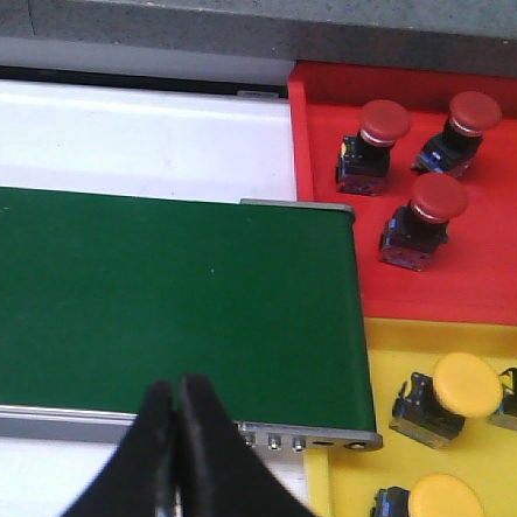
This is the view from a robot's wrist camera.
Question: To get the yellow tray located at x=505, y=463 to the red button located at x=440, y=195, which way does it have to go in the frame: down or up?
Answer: Up

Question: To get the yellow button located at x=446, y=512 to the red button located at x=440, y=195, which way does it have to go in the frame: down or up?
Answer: Up

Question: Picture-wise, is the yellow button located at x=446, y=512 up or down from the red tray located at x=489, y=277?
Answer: Down

